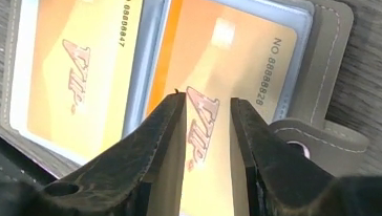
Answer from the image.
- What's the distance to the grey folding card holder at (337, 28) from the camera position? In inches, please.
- 6 inches
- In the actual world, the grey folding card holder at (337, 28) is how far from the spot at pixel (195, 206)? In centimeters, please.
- 9 centimeters
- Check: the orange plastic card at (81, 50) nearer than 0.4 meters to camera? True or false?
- true
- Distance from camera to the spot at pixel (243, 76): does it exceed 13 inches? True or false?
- false
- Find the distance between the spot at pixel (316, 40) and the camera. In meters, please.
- 0.16 meters
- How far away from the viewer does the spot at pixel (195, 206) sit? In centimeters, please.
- 19 centimeters
